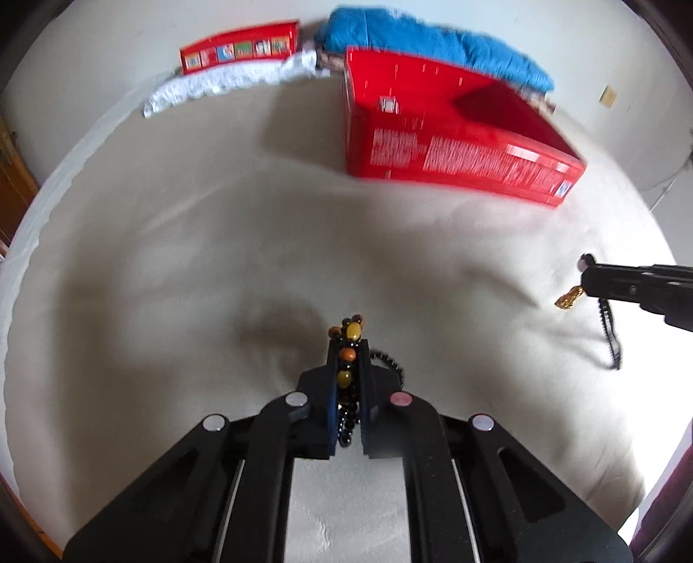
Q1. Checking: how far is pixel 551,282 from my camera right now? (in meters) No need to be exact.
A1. roughly 0.17 meters

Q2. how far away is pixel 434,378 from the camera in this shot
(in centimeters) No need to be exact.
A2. roughly 14 centimeters

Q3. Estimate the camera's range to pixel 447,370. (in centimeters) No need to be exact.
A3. roughly 14 centimeters

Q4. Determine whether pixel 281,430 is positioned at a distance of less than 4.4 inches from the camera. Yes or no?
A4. yes

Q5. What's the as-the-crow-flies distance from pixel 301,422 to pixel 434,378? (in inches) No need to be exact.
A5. roughly 4 inches

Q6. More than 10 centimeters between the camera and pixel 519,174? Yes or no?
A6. yes

